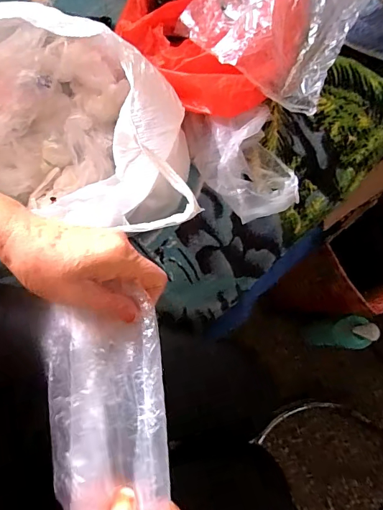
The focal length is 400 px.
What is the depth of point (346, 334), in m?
0.803
